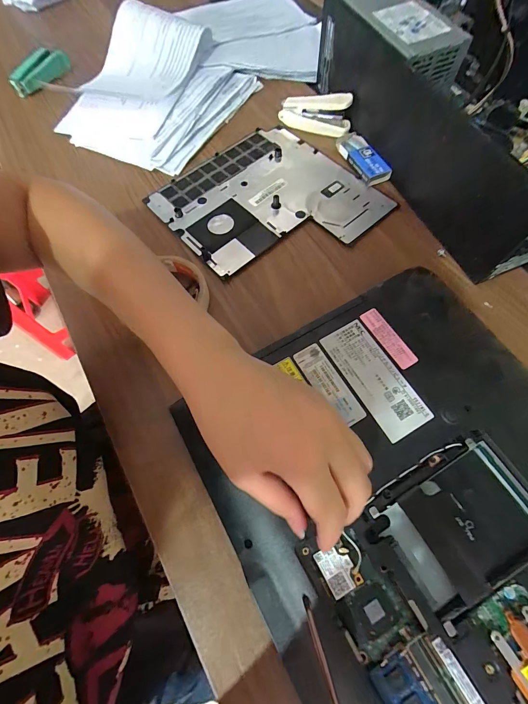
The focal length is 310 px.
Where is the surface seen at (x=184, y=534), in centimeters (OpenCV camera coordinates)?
(-6.2, 14.2, 23.7)

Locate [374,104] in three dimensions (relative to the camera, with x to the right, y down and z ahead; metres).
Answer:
(0.130, -0.292, 0.360)

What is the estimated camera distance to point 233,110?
426mm

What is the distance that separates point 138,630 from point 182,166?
1.662 feet

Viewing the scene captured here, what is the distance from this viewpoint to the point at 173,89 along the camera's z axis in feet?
1.390

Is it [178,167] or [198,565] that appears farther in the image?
[178,167]

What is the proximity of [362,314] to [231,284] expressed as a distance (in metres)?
0.138

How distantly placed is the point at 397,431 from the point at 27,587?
0.849ft

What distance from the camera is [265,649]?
0.682 ft

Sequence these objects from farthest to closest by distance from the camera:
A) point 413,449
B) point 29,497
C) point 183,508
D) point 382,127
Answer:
point 382,127
point 183,508
point 413,449
point 29,497

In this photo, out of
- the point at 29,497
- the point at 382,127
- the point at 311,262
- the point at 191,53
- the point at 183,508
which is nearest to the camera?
the point at 29,497

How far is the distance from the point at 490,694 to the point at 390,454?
0.441 feet

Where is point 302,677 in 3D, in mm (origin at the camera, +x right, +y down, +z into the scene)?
(22, 191, 180)

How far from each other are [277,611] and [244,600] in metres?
0.036

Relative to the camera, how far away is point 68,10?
59.4 cm

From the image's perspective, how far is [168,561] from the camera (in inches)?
9.05

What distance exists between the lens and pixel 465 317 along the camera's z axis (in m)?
0.262

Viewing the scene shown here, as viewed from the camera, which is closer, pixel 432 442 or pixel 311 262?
pixel 432 442

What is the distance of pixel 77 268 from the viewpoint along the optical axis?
0.733 ft

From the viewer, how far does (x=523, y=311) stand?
303mm

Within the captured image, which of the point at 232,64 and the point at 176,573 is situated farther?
the point at 232,64

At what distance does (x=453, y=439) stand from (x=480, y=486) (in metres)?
0.036

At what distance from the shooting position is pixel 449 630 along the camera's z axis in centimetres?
18.4
